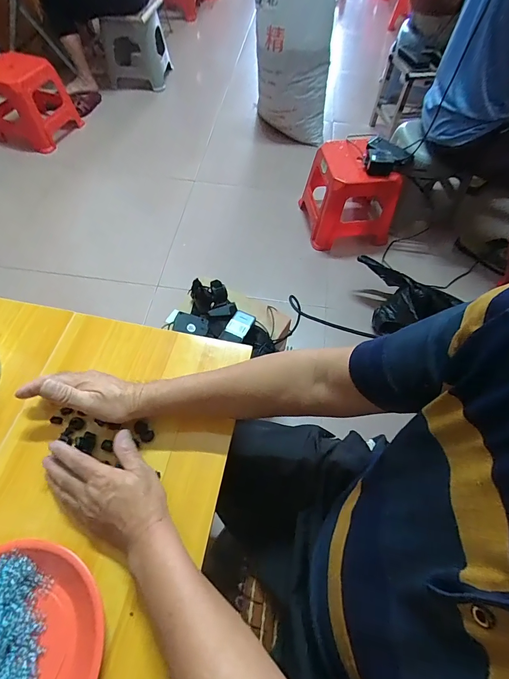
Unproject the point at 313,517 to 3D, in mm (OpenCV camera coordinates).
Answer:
(85, 257, 503)

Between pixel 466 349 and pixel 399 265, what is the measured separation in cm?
137.6

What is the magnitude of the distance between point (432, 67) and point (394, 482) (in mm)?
2378

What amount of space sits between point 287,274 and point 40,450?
1.197 m

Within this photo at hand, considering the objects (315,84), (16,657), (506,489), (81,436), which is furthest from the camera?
(315,84)

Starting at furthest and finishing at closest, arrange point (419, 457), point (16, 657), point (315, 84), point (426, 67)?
point (426, 67), point (315, 84), point (16, 657), point (419, 457)

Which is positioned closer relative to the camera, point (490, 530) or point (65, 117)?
point (490, 530)

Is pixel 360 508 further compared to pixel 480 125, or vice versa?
pixel 480 125

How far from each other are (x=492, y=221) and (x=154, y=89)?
2058 millimetres

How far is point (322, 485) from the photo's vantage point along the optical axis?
50.6 centimetres

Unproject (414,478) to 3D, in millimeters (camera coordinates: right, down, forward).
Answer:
(141, 123, 308)

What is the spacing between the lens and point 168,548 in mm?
356

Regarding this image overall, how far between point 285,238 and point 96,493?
122.0 cm

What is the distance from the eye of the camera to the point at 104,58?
2.056 metres

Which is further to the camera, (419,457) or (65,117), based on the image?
(65,117)

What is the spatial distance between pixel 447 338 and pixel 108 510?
1.260 feet

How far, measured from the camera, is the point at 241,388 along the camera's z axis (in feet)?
1.391

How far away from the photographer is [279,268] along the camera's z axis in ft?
4.877

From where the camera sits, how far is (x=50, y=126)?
169.1cm

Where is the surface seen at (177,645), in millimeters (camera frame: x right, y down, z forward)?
(-65, 259, 295)

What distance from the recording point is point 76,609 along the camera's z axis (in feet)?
1.251

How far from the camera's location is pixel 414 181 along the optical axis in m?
1.345

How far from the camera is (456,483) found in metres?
0.260
